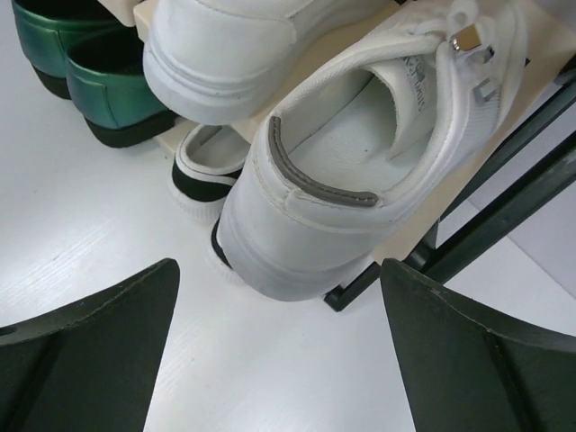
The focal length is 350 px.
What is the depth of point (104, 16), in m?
0.35
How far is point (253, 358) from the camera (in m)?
0.38
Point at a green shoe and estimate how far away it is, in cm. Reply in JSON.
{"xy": [124, 116], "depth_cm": 36.4}
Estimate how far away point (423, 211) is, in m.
0.21
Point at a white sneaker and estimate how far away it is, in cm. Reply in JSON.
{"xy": [358, 144], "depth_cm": 21.2}
